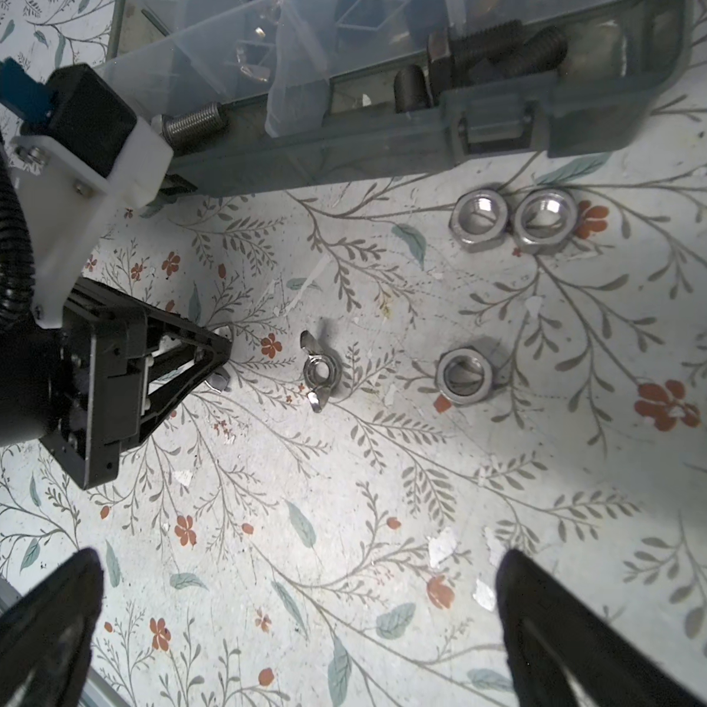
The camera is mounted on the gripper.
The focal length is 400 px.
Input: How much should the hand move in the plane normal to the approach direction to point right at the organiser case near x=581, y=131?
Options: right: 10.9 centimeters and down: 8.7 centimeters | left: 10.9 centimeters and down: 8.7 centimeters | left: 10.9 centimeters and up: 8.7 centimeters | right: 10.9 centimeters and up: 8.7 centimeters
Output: right: 10.9 centimeters and up: 8.7 centimeters
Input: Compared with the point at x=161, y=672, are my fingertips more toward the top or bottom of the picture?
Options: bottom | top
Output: top
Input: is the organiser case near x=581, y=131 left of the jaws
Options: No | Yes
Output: No
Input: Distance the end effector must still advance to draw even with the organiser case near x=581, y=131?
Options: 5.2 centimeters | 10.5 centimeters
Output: 10.5 centimeters
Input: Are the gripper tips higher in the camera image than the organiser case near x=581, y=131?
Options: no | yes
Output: no
